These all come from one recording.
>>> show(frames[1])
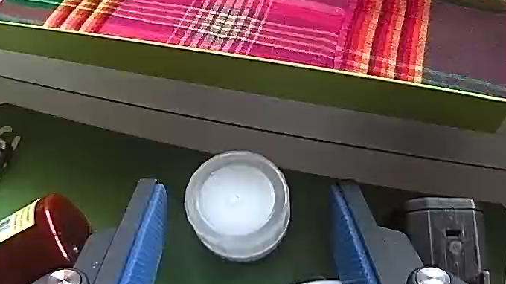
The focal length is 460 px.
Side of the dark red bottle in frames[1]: left.
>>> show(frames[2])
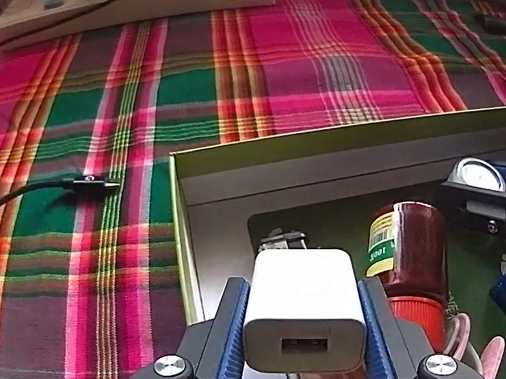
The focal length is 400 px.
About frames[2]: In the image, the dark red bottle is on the right.
